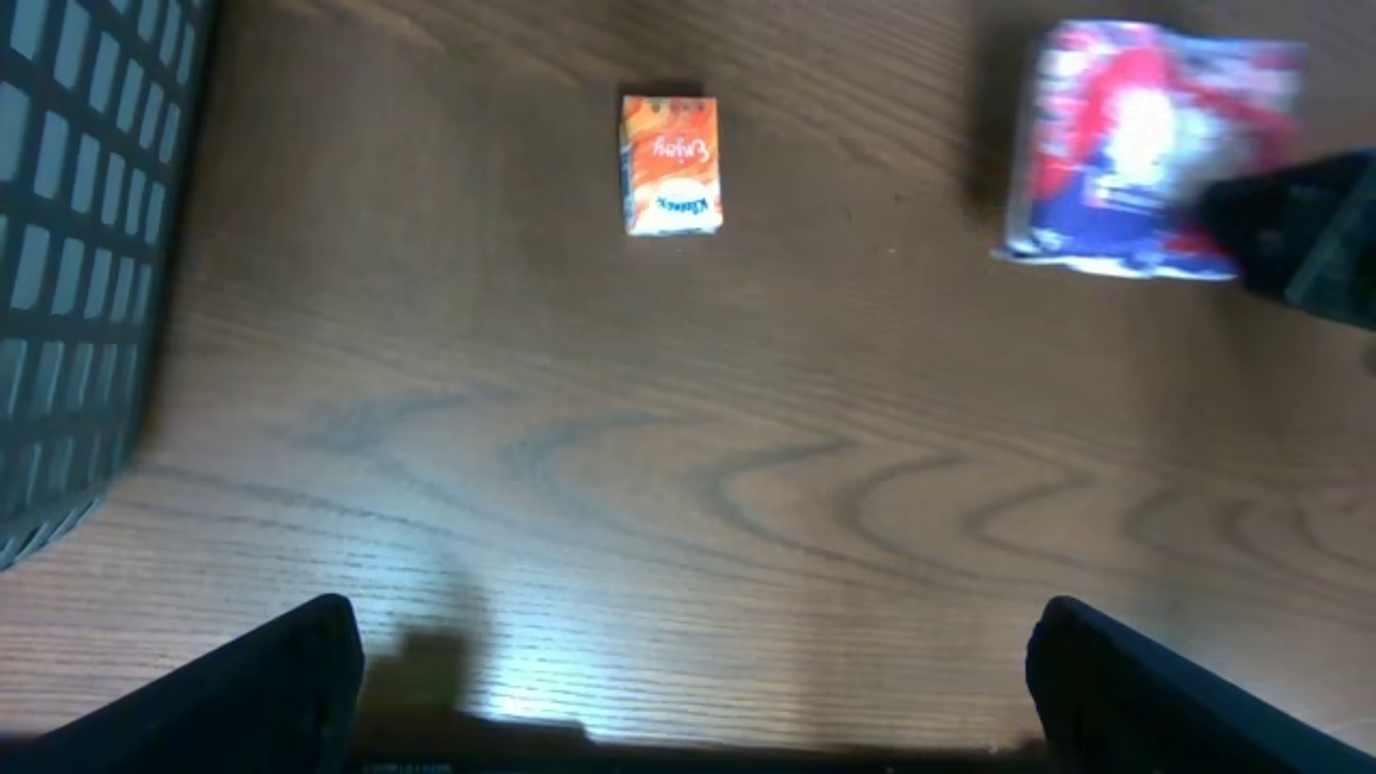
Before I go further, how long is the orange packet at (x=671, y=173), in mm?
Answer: 76 mm
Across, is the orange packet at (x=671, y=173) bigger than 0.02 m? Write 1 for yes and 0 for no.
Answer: 1
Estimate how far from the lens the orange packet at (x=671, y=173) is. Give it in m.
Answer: 0.389 m
